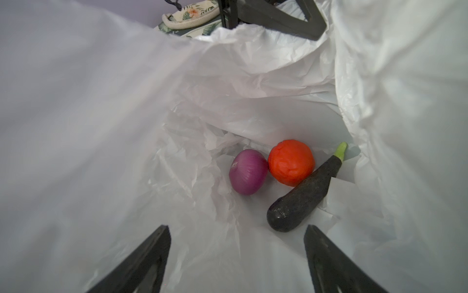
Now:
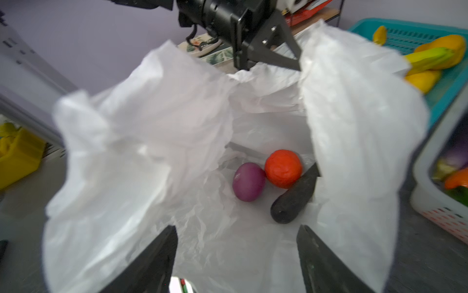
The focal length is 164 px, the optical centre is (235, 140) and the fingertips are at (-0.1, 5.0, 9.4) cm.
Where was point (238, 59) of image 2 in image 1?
[227, 22]
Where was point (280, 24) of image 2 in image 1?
out of view
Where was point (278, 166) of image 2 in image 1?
[285, 161]
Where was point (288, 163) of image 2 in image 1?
[297, 158]
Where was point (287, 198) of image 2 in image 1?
[289, 202]
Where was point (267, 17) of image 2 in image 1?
out of view
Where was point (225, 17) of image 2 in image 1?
out of view
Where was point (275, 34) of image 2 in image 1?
out of view
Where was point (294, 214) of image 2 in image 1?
[295, 223]
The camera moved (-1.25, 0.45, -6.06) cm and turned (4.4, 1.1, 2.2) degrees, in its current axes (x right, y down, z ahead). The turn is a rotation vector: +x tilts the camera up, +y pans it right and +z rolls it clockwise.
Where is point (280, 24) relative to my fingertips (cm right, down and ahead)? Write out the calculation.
Same point in image 1: out of view, so can't triangulate
Depth by eye ~ 21.1 cm
Right of the camera ~ 5.8 cm
Down from the camera ~ -14.0 cm
Offset = (right, down, depth) - fingertips = (5.8, -14.0, 21.1) - (-0.1, 5.0, 9.4) = (5.9, -19.0, 11.7) cm
Is that point where the fingertips would close? no
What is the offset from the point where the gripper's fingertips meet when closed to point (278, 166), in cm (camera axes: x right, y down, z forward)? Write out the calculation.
Same point in image 1: (285, 161)
Lens distortion: small
With the camera's turn undone = (285, 161) rotated by (-4.4, -1.1, -2.2) degrees = (283, 172)
Parallax in y = 172 - 166 = 6 px, too small to triangulate
Depth by eye ~ 32.2 cm
Right of the camera ~ 8.5 cm
Down from the camera ~ 4.8 cm
Offset = (right, down, depth) - fingertips = (8.5, 4.8, 32.2) - (-0.1, 5.0, 9.4) = (8.6, -0.2, 22.8) cm
Is that point where the fingertips would close? no
